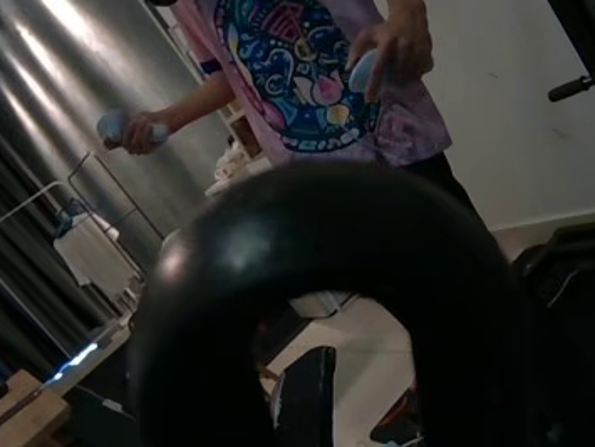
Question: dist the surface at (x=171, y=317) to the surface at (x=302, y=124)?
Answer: 1.047 m

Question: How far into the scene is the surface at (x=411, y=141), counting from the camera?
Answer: 1.090 m

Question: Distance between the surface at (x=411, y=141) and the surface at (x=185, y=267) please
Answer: 1.056 m

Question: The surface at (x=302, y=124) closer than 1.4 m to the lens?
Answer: yes

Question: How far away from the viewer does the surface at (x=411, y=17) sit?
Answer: 0.940 m

